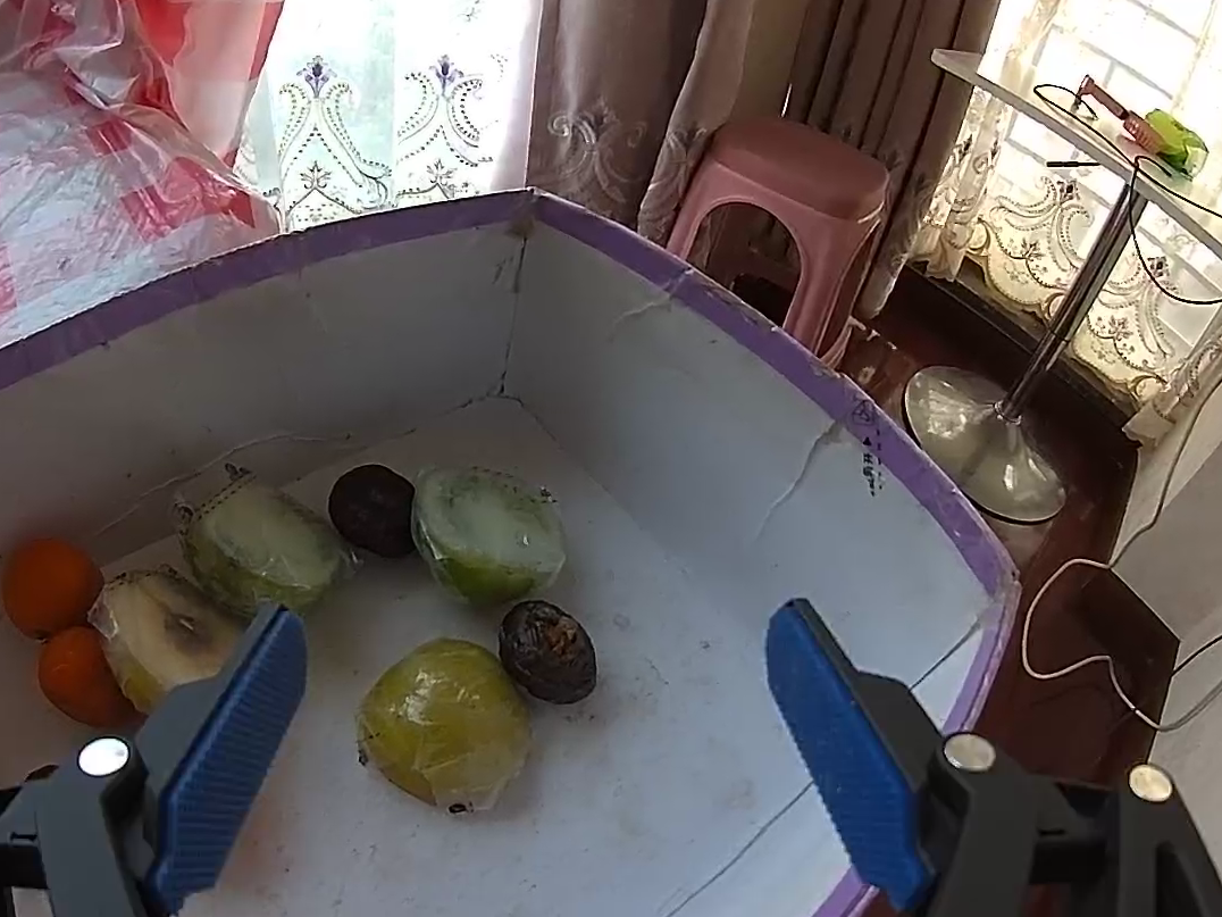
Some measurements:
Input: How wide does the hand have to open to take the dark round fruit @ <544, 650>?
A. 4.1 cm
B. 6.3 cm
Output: A
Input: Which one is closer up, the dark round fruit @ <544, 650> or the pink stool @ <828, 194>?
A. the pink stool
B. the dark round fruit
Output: B
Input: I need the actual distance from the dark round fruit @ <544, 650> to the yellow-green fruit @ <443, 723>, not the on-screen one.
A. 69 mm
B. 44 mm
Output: B
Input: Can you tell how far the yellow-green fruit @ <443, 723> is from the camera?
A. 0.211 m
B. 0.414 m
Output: A
